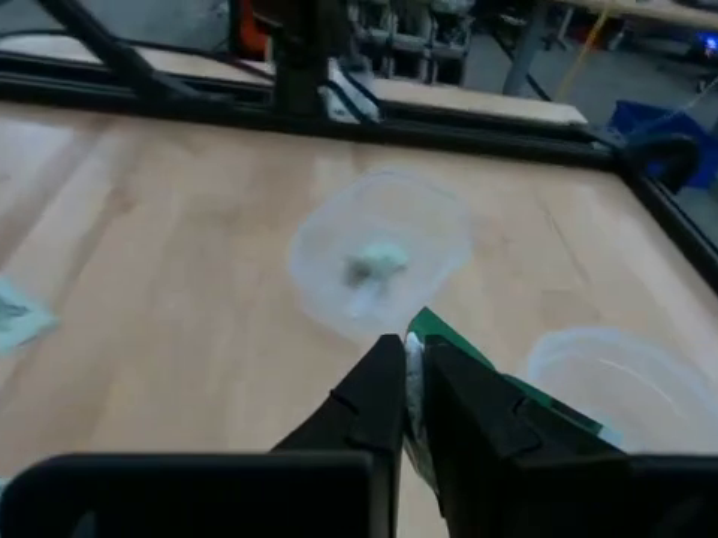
What's the depth to the point at x=446, y=136?
Answer: 50 centimetres
Report the depth value at the tub at pixel x=623, y=372.
Answer: 27 centimetres
Given 300 centimetres, is the point at x=691, y=21 nearer the camera than that?
Answer: yes
Measured from the camera, is the cup at pixel x=383, y=256 farther than the point at x=26, y=42?
Answer: no
The point at x=232, y=203 and the point at x=637, y=91: which is further from the camera?
Answer: the point at x=637, y=91
Camera-to-point at x=296, y=387 range?
Answer: 28 centimetres
Say how far the tub at pixel x=623, y=372 is from the cup at pixel x=383, y=256.
Answer: 17 centimetres
